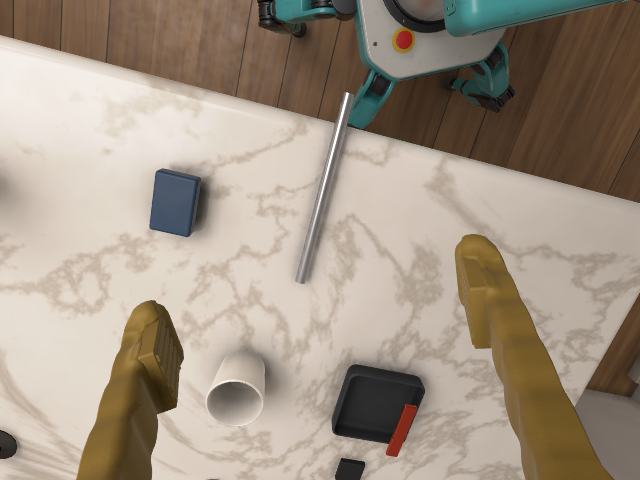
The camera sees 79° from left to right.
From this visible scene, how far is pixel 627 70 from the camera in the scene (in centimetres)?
122.6

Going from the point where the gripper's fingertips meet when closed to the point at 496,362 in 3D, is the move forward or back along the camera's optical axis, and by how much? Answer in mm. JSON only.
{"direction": "back", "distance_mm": 55}

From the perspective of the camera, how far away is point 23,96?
1.195ft

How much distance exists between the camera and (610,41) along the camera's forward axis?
1197 millimetres

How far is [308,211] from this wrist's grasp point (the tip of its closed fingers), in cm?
24.3

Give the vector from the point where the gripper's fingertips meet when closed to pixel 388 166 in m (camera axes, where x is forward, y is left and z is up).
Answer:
(0.223, -0.072, 0.101)

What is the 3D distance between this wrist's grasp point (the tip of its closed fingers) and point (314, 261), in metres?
0.255

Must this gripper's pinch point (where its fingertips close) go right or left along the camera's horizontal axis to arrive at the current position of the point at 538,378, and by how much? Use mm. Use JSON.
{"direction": "right", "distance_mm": 54}

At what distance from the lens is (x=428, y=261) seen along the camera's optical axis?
17.12 inches

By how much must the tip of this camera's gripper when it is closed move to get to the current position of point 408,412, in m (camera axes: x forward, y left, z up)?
(0.266, -0.102, -0.168)

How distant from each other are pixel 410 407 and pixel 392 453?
2.70 inches

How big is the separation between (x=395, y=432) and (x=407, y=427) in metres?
0.015

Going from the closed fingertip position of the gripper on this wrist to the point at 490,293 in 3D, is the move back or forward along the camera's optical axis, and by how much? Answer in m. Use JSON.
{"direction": "back", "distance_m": 0.045}

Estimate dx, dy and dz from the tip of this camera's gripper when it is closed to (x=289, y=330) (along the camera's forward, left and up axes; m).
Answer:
(0.283, 0.033, -0.079)

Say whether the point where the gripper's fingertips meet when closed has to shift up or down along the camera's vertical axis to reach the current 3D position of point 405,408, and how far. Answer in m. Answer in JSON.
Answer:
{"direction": "down", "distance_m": 0.163}

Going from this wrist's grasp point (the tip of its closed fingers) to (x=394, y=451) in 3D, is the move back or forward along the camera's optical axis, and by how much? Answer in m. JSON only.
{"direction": "forward", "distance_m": 0.285}

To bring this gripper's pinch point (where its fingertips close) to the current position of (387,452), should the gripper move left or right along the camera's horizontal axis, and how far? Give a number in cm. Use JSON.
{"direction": "right", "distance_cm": 8.2}

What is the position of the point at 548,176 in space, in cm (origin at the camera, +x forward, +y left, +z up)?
(133.0, -77.7, 21.6)

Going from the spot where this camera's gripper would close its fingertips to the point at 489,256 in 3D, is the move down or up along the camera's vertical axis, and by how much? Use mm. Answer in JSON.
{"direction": "up", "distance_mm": 20}
